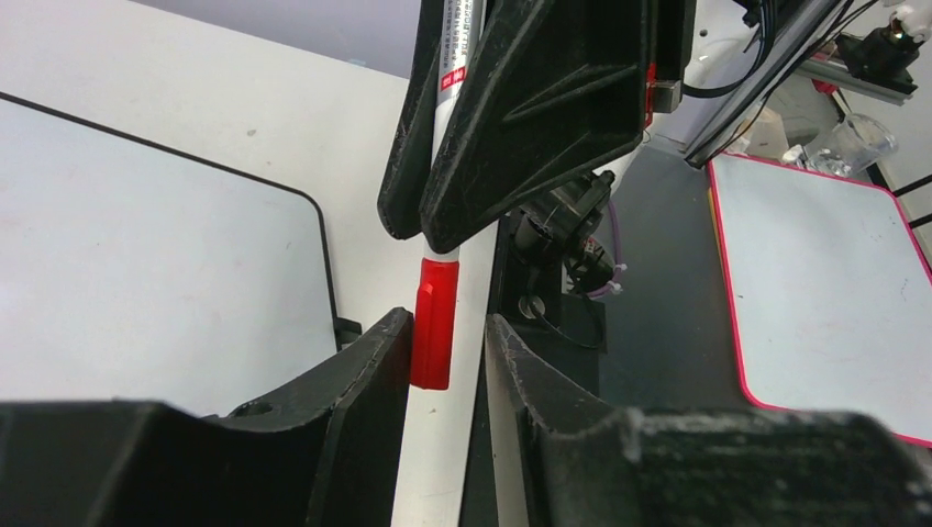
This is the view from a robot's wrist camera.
Q: Do you know how far the fingertips are from the marker?
A: 19 millimeters
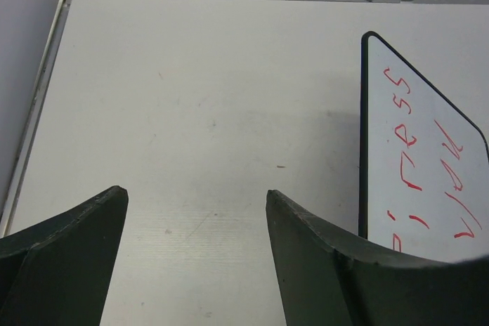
Q: Do you know how far the fingertips are from the board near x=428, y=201?
A: 291 millimeters
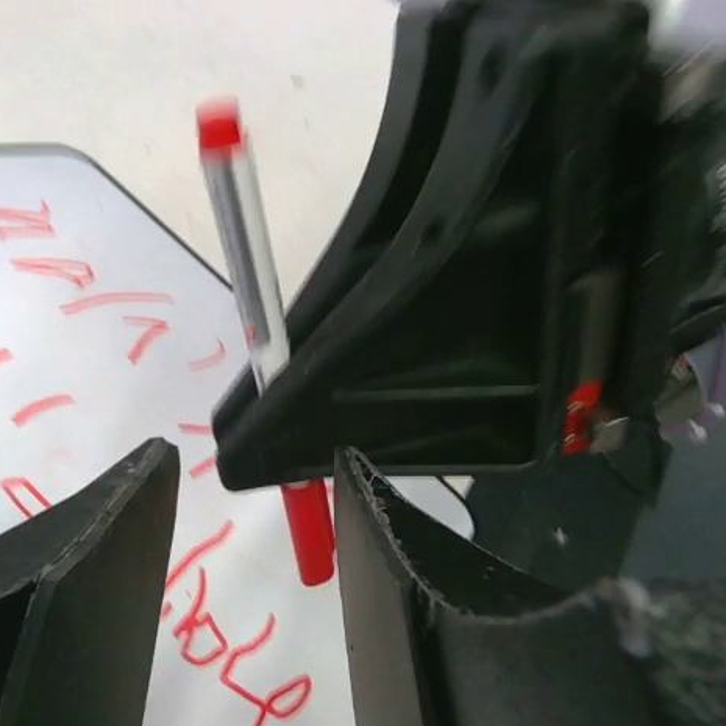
Q: Do you know how far the fingertips are from the marker?
A: 65 millimeters
